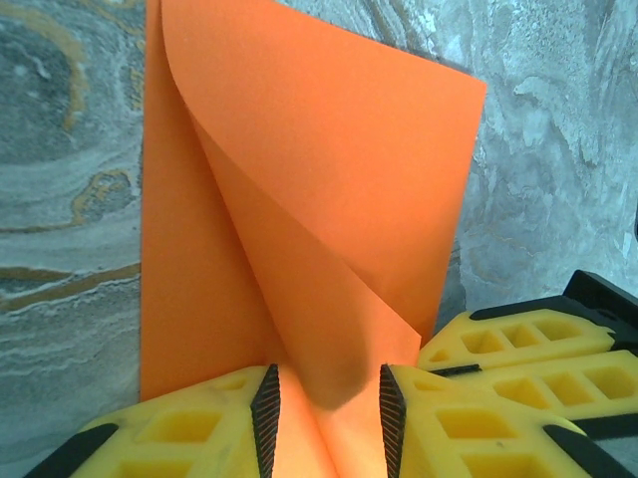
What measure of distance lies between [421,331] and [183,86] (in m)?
0.107

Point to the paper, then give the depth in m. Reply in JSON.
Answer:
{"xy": [329, 169], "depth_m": 0.091}

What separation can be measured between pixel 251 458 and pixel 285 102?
0.067 m

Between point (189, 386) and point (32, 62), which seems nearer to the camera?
point (32, 62)

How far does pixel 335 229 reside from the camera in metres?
0.097

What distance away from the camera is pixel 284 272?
8.8cm

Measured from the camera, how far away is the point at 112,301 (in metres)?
0.067

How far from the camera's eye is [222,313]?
82 millimetres

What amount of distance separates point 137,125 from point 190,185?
0.044 ft

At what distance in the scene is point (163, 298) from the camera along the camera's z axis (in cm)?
7.3

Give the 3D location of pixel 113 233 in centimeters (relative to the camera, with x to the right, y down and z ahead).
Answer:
(-3.5, -0.1, 6.4)

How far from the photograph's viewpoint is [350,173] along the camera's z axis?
3.78 inches

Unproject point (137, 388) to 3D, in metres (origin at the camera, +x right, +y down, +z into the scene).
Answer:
(-0.035, 0.028, 0.073)

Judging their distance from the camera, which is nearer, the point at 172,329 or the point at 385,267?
the point at 172,329

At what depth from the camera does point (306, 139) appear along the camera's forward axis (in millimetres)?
85

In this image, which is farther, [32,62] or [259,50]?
[259,50]

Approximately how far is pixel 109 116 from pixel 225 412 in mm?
52

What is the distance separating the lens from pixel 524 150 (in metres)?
0.158
